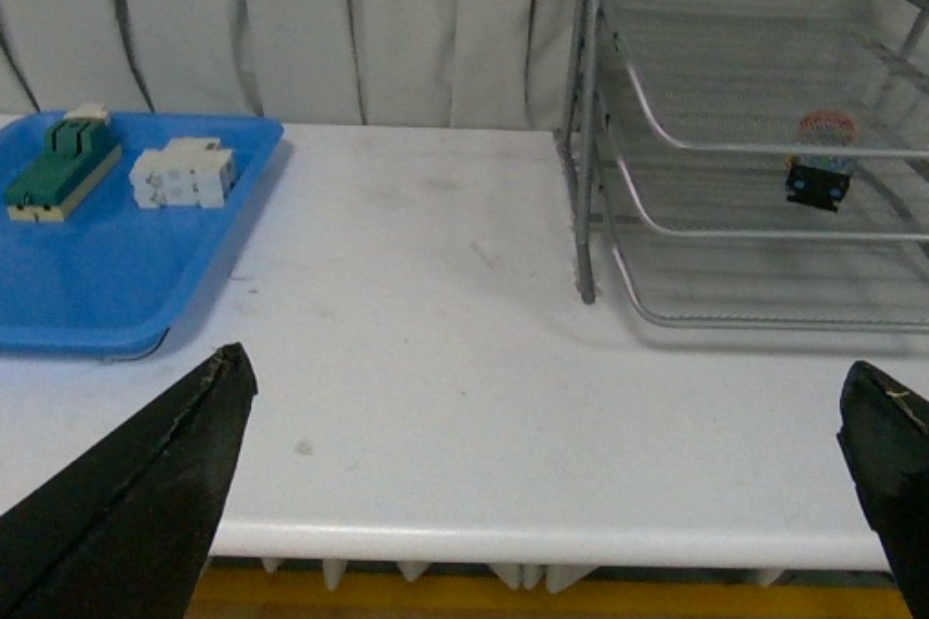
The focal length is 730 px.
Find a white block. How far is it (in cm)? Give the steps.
Position in the image: (184, 173)
Edge pixels: (130, 172), (235, 172)
Span in the image = 235 - 130 = 105 px
Physical span: about 8.6 cm
Distance = focal length * physical span / span in the image = 730 * 8.6 / 105 = 59.8 cm
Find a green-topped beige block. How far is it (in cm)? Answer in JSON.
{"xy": [64, 166], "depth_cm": 62.0}
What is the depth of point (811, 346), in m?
0.497
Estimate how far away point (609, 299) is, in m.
0.533
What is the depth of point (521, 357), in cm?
48.0
